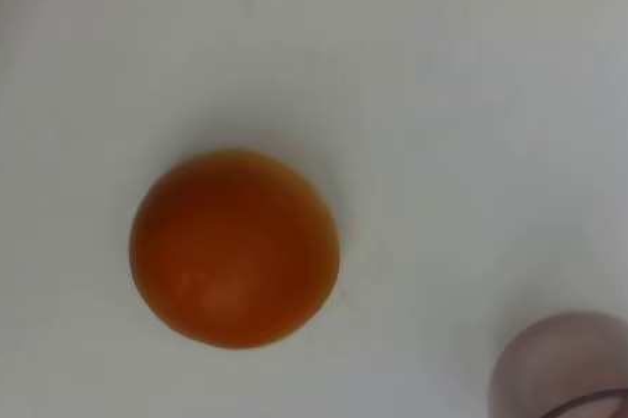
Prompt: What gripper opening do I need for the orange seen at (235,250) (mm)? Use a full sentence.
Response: The span of the orange seen at (235,250) from edge to edge is 66 millimetres.

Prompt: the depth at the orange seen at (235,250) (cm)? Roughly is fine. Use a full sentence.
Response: In this image, the depth of the orange seen at (235,250) is roughly 26 centimetres.

